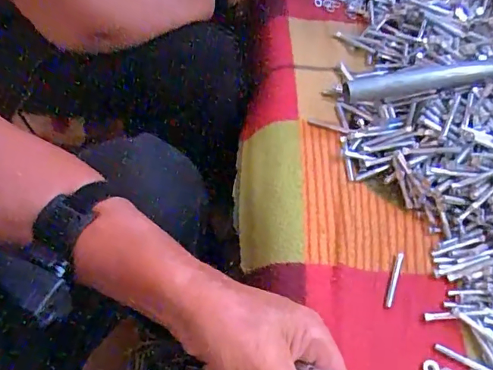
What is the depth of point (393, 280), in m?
0.439
